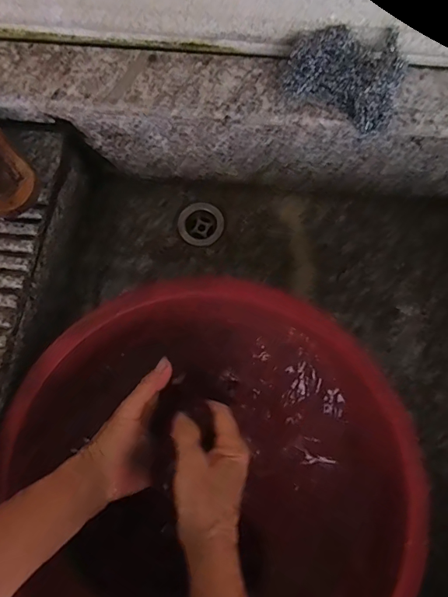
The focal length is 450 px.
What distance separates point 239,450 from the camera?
368 millimetres

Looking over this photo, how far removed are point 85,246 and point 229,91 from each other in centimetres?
28.1

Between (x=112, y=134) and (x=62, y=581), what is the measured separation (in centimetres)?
46.5

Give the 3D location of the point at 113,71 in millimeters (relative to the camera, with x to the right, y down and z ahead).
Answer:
(-95, -197, 391)

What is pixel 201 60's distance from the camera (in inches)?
15.44

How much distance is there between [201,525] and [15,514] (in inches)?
5.35

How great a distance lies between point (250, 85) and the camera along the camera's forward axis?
0.386 meters

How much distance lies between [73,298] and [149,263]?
102 millimetres

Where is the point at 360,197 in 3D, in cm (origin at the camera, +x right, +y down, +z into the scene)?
(17.8, -13.1, 58.9)

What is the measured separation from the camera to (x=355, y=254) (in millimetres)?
571

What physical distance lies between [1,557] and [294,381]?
0.981ft

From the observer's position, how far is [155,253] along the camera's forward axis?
0.576m

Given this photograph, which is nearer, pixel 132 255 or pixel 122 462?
pixel 122 462

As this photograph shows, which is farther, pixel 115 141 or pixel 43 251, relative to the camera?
pixel 115 141

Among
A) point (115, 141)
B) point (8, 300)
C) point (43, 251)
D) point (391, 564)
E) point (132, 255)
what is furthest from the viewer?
point (132, 255)

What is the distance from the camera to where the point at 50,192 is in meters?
0.482

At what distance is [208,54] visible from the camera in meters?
0.395

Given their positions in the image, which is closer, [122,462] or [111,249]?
[122,462]

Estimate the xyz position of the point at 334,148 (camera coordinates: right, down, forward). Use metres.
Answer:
(0.122, -0.165, 0.497)

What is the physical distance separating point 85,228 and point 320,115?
326 mm

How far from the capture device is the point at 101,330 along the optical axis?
1.429 feet

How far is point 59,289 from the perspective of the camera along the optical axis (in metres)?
0.521

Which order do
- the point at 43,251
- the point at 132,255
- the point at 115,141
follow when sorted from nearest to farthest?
the point at 43,251 < the point at 115,141 < the point at 132,255
